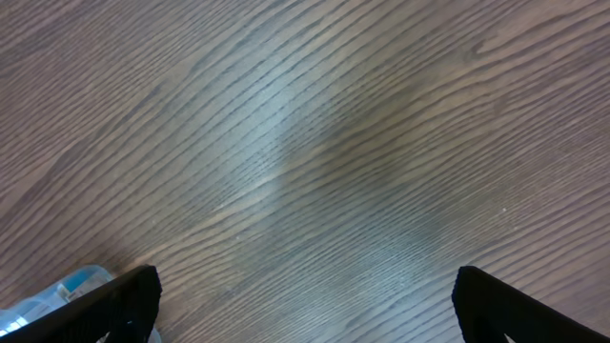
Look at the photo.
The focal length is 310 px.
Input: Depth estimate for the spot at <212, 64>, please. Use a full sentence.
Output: The spot at <212, 64> lies at roughly 263 mm from the camera.
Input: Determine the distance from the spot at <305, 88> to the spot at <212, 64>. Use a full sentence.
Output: The direct distance between the spot at <305, 88> and the spot at <212, 64> works out to 82 mm.
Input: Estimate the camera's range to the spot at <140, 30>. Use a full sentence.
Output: The spot at <140, 30> has a depth from the camera of 260 mm.
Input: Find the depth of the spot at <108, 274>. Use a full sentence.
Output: The camera sees the spot at <108, 274> at a depth of 296 mm.
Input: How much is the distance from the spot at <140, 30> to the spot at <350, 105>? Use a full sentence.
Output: The Euclidean distance from the spot at <140, 30> to the spot at <350, 105> measures 189 mm.
